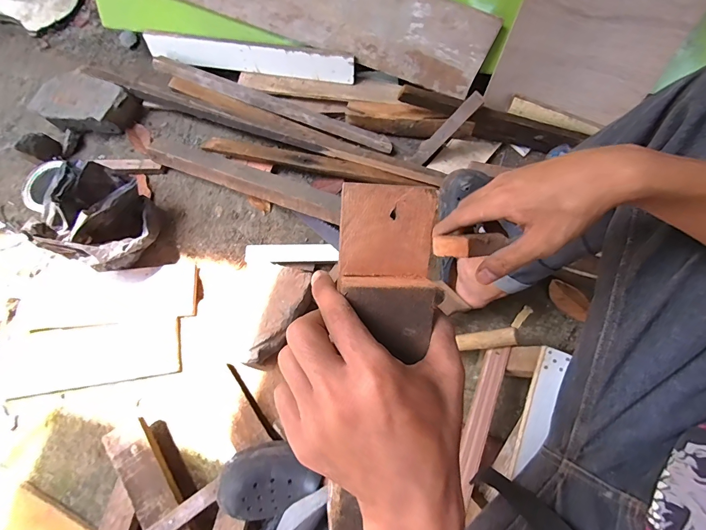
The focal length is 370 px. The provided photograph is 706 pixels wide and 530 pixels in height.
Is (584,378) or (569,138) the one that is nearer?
(584,378)

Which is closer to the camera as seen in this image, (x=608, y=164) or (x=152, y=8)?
(x=608, y=164)

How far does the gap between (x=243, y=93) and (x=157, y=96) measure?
205mm

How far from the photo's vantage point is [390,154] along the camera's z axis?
2.832 feet

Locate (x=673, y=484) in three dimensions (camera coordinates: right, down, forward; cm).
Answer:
(22.8, 15.7, 26.3)

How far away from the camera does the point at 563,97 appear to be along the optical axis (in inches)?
32.05

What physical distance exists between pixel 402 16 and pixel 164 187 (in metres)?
0.651

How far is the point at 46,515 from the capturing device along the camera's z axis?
25.99 inches

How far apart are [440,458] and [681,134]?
1.225 feet

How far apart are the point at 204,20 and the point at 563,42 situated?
2.545ft

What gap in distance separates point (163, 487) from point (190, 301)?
338mm

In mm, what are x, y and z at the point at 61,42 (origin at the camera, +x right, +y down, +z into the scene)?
(-773, -588, 974)

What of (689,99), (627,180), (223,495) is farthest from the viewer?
(223,495)

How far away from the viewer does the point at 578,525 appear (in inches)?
13.66

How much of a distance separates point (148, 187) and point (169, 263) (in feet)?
0.657

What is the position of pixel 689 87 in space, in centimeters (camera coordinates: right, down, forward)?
(32.2, -17.0, 35.3)

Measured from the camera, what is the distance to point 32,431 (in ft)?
2.340

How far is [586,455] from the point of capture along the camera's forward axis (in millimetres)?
378

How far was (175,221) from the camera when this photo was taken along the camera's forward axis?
2.764 ft

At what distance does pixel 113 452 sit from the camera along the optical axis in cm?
63.1

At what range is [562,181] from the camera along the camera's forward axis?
0.913ft

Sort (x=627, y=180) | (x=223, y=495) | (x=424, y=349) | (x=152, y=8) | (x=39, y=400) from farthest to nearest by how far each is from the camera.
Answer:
(x=152, y=8)
(x=39, y=400)
(x=223, y=495)
(x=627, y=180)
(x=424, y=349)
